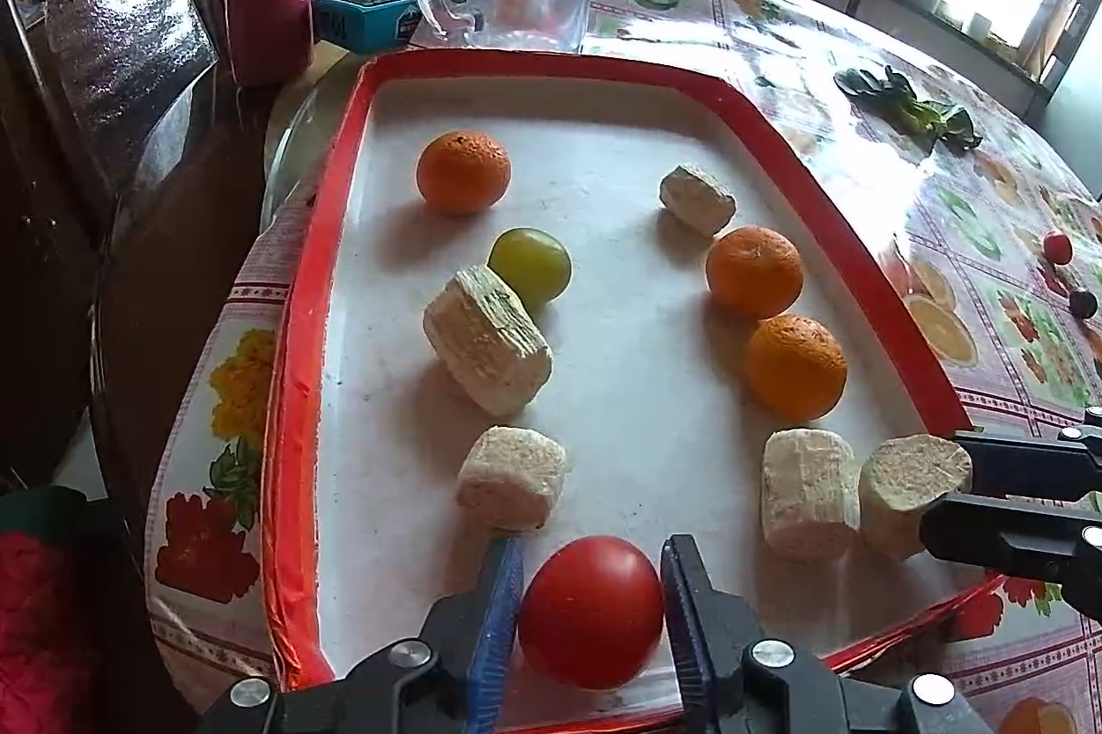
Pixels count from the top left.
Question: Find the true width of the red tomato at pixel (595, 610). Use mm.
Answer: The red tomato at pixel (595, 610) measures 29 mm across.

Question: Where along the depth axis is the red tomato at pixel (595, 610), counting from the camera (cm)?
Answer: The distance between the lens and the red tomato at pixel (595, 610) is 10 cm.

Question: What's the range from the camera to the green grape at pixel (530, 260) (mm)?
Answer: In this image, the depth of the green grape at pixel (530, 260) is roughly 168 mm.

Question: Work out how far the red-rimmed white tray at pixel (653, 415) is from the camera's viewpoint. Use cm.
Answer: The red-rimmed white tray at pixel (653, 415) appears at a camera distance of 17 cm.

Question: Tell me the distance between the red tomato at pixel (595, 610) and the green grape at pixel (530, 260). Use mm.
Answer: The distance from the red tomato at pixel (595, 610) to the green grape at pixel (530, 260) is 111 mm.

